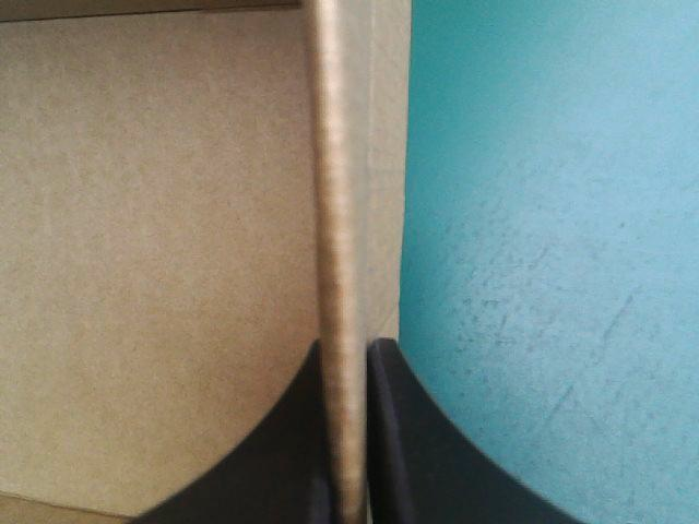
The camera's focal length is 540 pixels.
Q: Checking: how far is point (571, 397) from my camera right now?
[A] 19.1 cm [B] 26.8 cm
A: [B]
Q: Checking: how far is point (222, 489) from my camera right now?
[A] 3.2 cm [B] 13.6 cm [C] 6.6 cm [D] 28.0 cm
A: [C]
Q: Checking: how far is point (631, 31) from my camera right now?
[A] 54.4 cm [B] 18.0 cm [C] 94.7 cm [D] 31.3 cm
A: [D]
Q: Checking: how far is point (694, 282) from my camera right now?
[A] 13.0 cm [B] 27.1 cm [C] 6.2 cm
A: [B]
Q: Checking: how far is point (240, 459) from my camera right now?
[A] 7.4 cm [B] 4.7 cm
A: [A]
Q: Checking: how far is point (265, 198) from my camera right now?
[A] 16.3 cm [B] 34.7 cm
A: [A]
